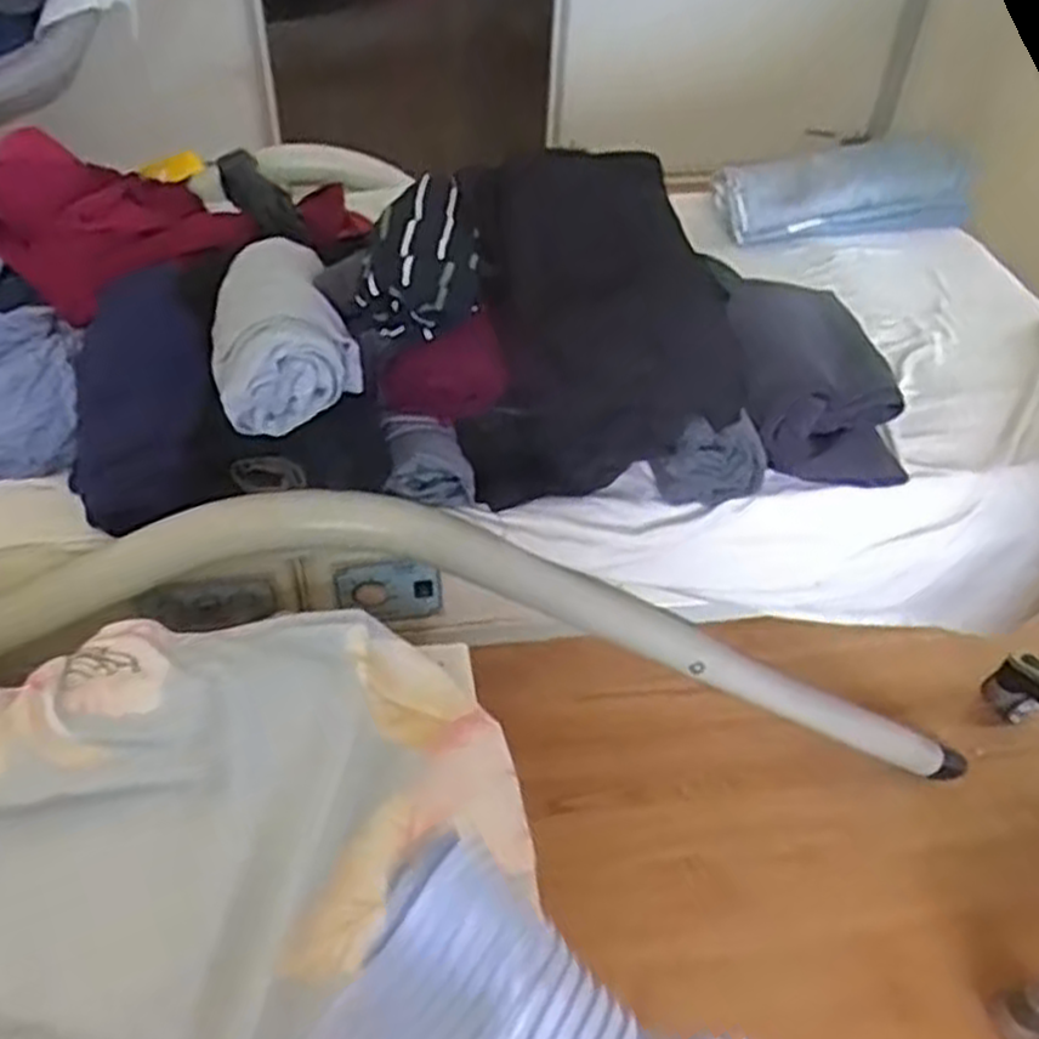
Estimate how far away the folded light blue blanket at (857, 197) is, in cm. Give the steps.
Endpoints: (714, 201), (971, 178)
Actual size: about 29.2 cm
Size in the image = sqrt((971 - 714)^2 + (201 - 178)^2) = 258 px
Focal length: about 950 px
Distance = focal length * actual size / size in the image = 950 * 29.2 / 258 = 107.5 cm
